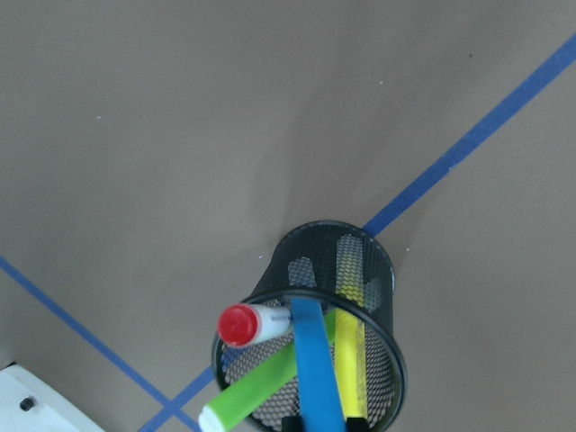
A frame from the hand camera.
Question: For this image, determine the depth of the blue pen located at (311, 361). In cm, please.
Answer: Along the camera's viewing axis, the blue pen located at (311, 361) is 16.2 cm out.

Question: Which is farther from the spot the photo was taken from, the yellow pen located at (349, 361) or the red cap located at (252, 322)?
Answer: Seen from the camera, of the yellow pen located at (349, 361) and the red cap located at (252, 322) the further one is the yellow pen.

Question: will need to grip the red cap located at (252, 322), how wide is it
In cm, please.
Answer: The true width of the red cap located at (252, 322) is 1.6 cm.

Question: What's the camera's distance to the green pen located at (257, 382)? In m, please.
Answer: The green pen located at (257, 382) sits 0.167 m from the camera.

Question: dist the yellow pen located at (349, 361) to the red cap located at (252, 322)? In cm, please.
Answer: The distance separating the yellow pen located at (349, 361) and the red cap located at (252, 322) is roughly 5.7 cm.

